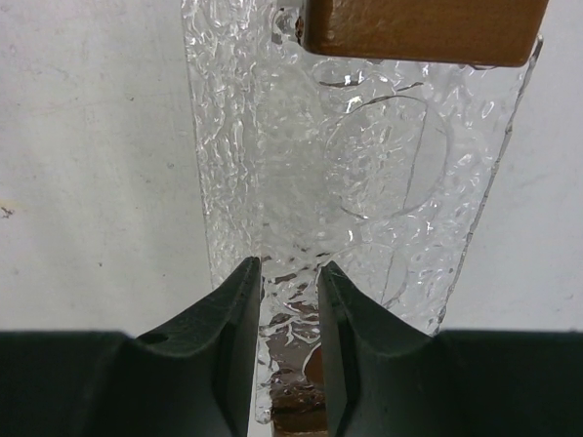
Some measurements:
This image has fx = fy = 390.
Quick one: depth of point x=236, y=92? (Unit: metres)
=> Roughly 0.208 metres.
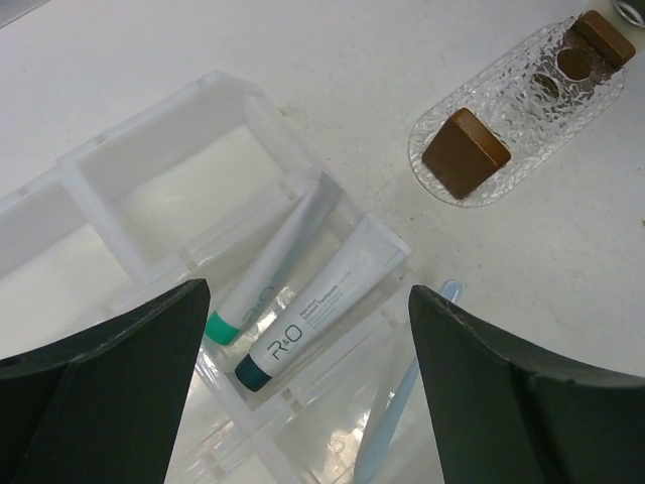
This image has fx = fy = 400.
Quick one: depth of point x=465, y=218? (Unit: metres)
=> Roughly 0.393 metres.
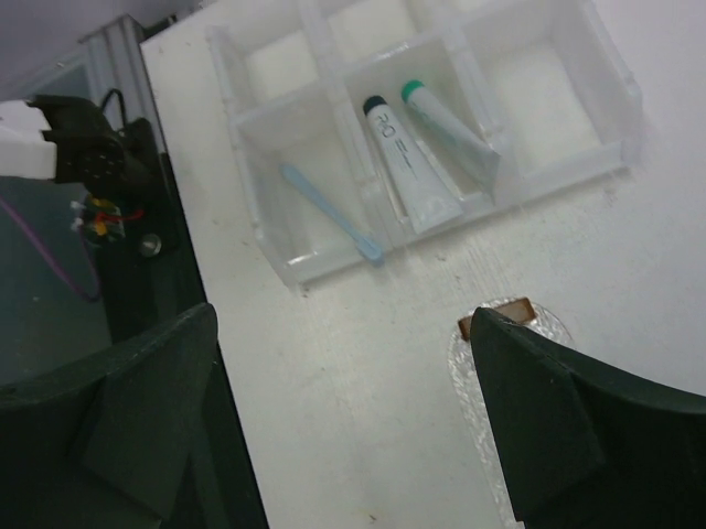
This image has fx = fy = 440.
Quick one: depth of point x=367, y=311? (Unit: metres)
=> Roughly 0.458 metres.
